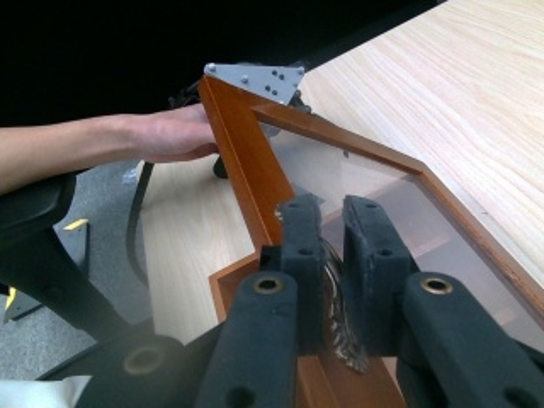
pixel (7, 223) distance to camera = 14.8 in
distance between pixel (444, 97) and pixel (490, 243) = 8.6 in
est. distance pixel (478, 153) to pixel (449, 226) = 4.6 in
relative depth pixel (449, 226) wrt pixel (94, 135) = -3.9 in
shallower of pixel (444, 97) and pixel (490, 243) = Pixel (490, 243)
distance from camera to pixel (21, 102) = 23.7 in
